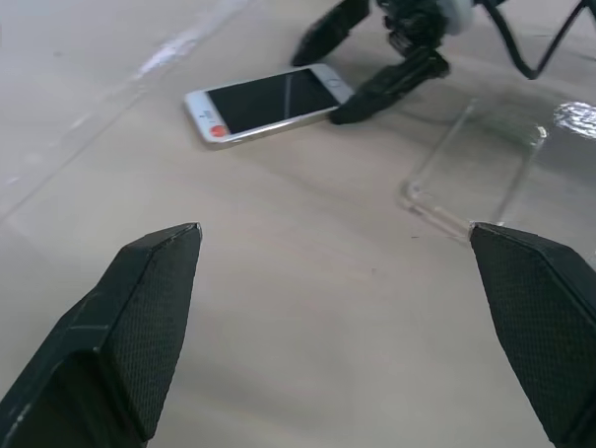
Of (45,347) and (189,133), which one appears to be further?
(189,133)

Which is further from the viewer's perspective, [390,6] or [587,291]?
[390,6]

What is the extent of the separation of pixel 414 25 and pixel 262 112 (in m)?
0.114

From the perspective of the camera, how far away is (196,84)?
29.1 cm

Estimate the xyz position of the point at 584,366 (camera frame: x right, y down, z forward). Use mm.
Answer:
(45, 23, 60)

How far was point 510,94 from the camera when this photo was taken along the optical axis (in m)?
0.313

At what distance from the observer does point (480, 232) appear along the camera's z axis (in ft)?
0.314

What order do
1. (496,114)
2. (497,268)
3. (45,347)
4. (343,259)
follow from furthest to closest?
(496,114)
(343,259)
(497,268)
(45,347)

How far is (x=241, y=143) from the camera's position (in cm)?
25.9

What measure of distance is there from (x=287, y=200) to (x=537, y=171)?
0.581 ft

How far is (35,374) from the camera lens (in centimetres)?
5.4

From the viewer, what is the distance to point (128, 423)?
0.064m

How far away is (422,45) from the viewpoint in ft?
0.830

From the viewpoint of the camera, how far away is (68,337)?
58mm

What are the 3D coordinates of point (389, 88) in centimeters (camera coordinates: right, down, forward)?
(6.2, -9.2, 26.1)

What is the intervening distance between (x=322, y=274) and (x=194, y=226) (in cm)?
11.4

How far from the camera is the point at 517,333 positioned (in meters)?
0.078

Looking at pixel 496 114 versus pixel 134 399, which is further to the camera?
pixel 496 114

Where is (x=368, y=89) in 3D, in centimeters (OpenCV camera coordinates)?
(4.8, -9.2, 26.4)

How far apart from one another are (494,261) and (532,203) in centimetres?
19.1

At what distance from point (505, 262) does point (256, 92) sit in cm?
23.8

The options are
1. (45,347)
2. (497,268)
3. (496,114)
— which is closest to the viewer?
(45,347)

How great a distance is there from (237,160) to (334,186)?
0.064m
